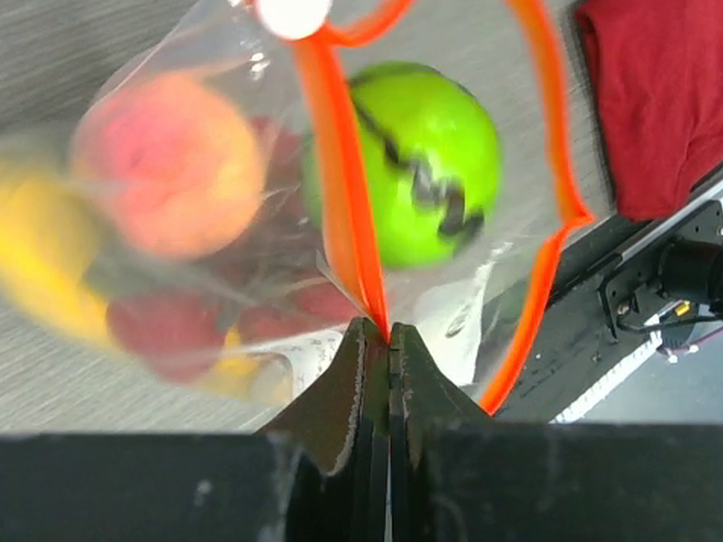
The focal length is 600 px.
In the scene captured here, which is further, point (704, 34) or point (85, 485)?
point (704, 34)

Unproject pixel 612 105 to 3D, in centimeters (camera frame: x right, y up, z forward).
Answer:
(22.4, 14.7, 51.3)

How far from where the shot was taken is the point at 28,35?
32.3 cm

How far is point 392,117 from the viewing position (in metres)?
0.206

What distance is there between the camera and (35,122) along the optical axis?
332 millimetres

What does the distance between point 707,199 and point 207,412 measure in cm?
55.7

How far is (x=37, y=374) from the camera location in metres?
0.354

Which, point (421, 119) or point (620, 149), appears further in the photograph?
point (620, 149)

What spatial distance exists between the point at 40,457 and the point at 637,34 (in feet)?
1.853

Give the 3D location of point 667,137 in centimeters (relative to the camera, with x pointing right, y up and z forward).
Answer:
(28.7, 12.6, 53.8)

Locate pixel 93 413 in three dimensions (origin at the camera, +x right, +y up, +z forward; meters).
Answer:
(-0.162, -0.086, 0.372)

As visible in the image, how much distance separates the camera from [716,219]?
24.73 inches

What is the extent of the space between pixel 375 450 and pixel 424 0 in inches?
16.48

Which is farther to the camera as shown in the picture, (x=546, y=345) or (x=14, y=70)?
(x=546, y=345)

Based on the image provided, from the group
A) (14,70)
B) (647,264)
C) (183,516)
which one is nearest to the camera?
(183,516)

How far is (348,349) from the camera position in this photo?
119 millimetres

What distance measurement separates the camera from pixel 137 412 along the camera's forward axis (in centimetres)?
38.4

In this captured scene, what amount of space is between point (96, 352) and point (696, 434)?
0.378 meters

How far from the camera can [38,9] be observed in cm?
32.3

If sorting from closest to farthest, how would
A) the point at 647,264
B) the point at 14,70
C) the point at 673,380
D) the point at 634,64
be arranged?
the point at 14,70 → the point at 634,64 → the point at 647,264 → the point at 673,380

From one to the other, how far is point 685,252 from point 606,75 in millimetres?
200

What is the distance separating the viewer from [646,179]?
0.536m

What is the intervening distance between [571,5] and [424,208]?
38.4 centimetres
